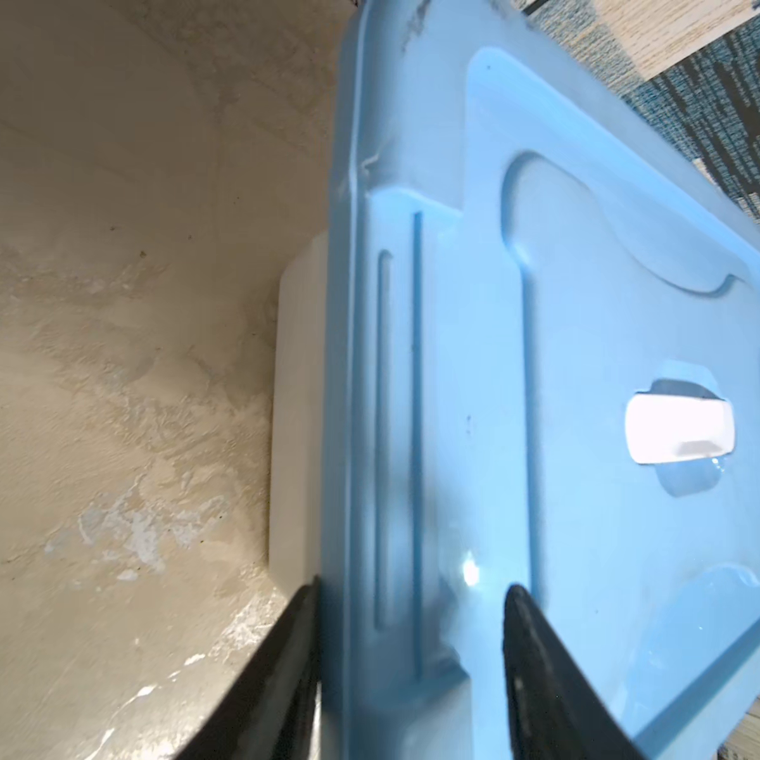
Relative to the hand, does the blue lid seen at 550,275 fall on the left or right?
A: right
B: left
A
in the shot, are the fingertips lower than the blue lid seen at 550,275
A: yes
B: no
A
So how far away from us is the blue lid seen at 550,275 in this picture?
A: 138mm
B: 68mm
A
